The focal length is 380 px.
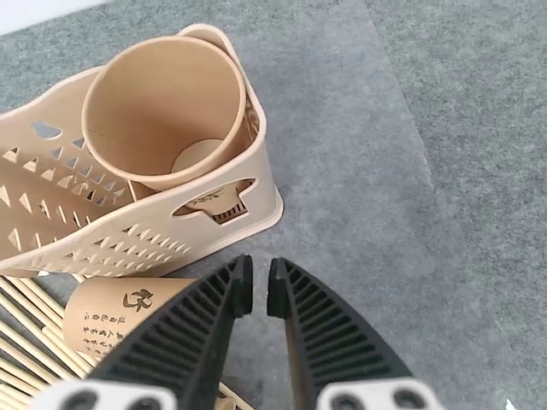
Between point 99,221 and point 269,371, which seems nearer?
point 99,221

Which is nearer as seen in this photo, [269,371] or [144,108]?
[144,108]

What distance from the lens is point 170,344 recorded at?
0.293ft

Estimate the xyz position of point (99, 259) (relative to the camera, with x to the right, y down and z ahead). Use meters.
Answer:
(-0.102, 0.030, 0.217)

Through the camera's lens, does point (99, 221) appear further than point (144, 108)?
No

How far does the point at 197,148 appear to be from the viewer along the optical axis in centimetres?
25.2

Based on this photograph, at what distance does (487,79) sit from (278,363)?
0.305 metres

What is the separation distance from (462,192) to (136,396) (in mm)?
310

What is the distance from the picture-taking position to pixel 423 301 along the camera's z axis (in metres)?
0.301

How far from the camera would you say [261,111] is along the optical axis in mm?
173

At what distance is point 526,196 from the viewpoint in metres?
0.318

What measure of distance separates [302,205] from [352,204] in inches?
1.68

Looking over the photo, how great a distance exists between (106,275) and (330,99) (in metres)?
0.237

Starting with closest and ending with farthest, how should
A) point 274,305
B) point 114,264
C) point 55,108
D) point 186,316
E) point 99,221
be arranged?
1. point 186,316
2. point 274,305
3. point 99,221
4. point 55,108
5. point 114,264

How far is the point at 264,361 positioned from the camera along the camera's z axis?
0.977 ft

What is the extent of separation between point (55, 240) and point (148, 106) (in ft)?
0.332

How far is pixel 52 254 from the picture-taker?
7.09 inches

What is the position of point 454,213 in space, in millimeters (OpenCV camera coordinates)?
(142, 7, 318)

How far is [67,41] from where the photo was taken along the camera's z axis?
15.50 inches

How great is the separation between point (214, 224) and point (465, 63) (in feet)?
0.899

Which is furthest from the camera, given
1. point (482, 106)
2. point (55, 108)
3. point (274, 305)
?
point (482, 106)

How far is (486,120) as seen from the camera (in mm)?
338

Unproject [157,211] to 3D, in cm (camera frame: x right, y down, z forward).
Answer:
(-6.0, 0.3, 18.7)
